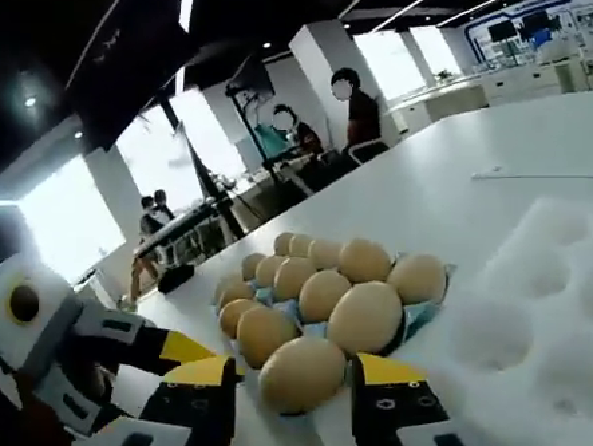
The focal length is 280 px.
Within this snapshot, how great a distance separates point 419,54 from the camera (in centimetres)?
546.1

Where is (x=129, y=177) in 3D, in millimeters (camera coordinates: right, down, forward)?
(-2844, -784, 4164)

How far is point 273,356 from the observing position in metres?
0.143

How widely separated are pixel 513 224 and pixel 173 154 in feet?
3.194

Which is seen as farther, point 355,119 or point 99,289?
point 99,289

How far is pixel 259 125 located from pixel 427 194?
1671 mm

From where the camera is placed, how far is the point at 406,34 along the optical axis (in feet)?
17.618

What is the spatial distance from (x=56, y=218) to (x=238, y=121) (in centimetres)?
372.8

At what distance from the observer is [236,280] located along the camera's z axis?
0.313m

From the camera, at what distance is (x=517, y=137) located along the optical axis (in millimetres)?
395

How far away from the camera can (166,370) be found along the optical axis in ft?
0.454

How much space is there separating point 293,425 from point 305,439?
0.017 metres

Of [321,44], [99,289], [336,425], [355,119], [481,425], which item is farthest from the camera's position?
[321,44]

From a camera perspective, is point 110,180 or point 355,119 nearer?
point 355,119

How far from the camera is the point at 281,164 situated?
226.5 centimetres

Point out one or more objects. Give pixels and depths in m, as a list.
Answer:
- egg [303, 373]: 0.130 m

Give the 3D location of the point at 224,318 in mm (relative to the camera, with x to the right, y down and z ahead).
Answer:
(-61, 80, 224)

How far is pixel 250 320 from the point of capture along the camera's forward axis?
18.8 centimetres
